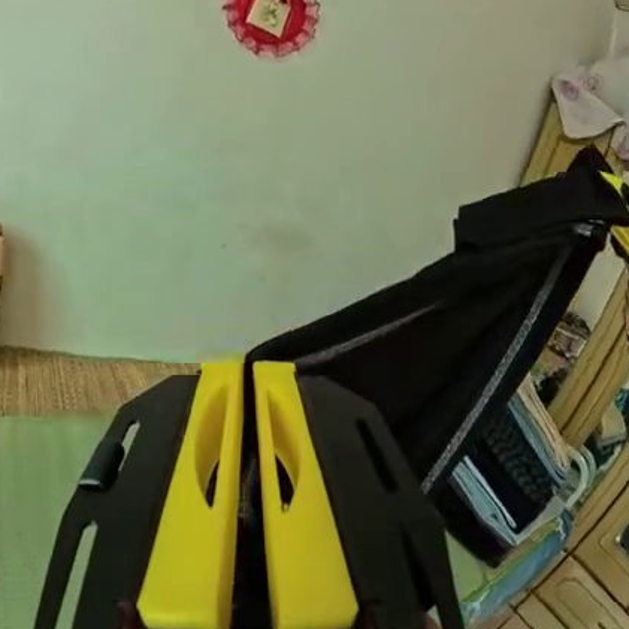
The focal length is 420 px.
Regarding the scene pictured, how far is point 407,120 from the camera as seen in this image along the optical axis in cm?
136.7

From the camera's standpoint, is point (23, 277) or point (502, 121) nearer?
point (23, 277)

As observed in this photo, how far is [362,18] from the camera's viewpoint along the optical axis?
1.10 m

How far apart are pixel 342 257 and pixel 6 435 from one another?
3.814 ft

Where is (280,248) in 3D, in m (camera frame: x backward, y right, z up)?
(-1.319, -0.104, 0.207)

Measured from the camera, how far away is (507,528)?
990mm

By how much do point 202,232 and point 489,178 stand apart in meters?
1.28

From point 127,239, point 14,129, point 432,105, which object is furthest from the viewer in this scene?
point 432,105

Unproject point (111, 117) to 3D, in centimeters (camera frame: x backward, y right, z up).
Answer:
(-87.4, -45.8, 48.3)

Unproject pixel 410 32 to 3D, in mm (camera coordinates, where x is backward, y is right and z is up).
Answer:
(-1205, 332, 910)

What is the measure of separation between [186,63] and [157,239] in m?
0.46

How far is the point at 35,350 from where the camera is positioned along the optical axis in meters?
0.99

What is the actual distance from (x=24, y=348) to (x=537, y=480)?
56.00 inches

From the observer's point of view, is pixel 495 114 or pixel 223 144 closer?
pixel 223 144

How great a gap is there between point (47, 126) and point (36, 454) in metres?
0.73

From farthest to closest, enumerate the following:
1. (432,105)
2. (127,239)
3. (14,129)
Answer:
1. (432,105)
2. (127,239)
3. (14,129)

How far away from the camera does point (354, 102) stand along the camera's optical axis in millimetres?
1226

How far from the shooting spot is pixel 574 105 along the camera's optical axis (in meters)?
1.63

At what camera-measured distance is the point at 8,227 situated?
0.83m

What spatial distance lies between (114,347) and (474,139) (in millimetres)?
1528

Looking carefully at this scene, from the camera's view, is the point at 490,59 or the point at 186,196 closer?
the point at 186,196

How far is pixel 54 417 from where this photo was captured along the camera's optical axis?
0.81m

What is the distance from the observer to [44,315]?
97.2 centimetres
